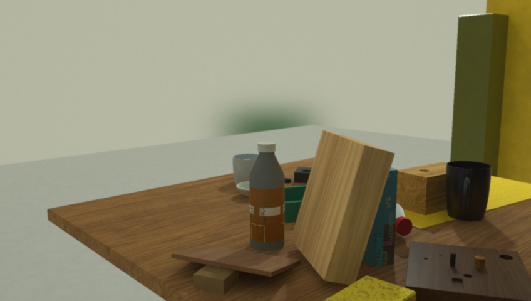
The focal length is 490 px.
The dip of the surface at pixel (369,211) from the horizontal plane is 90 deg.
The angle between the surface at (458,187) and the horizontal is 88 deg.
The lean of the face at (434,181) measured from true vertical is 0 deg.
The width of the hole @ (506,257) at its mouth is 19 mm.
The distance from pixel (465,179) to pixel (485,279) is 289 mm.
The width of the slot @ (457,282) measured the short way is 13 mm.
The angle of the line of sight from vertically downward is 80 deg.
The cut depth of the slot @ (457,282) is 4 mm.
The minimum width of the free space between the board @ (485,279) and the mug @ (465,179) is 148 mm.
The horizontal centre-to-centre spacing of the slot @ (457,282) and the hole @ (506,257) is 133 mm.
